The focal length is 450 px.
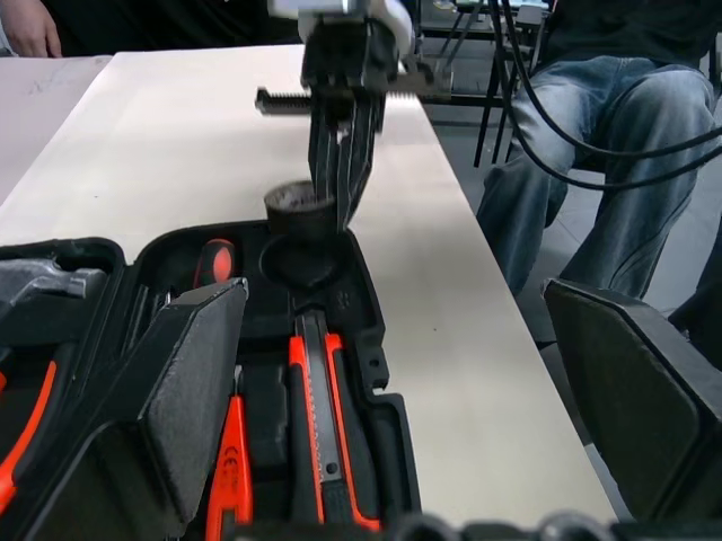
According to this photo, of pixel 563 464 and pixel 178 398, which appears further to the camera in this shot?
pixel 563 464

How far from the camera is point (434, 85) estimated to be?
0.896 feet

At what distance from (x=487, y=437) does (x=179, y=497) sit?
0.18 metres

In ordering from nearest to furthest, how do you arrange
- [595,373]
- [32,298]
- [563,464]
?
[595,373] → [563,464] → [32,298]

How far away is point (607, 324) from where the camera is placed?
79 millimetres

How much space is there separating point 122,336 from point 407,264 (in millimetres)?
179

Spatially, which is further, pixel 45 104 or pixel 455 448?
pixel 45 104

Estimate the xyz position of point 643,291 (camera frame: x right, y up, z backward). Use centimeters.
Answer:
(60.0, -3.6, -91.1)

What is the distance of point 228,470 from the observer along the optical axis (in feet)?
0.61

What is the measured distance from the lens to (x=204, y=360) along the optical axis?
7.5cm

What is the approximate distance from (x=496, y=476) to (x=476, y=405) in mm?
37

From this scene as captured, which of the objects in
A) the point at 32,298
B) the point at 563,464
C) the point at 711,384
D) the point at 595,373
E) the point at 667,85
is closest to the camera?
the point at 711,384

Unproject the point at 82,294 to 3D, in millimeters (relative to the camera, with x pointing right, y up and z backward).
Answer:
(-163, -12, -259)

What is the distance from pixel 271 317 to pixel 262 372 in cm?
3.5

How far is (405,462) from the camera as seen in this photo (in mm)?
187

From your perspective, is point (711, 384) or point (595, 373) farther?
point (595, 373)

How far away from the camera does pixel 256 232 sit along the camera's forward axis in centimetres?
29.2

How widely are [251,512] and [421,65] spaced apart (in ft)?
0.84

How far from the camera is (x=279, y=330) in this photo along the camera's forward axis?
0.24 meters

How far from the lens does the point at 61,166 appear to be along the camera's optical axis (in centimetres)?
40.3

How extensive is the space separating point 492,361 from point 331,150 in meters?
0.16

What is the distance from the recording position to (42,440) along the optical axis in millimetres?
189

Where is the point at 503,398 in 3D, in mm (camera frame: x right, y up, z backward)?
(78, -66, -234)
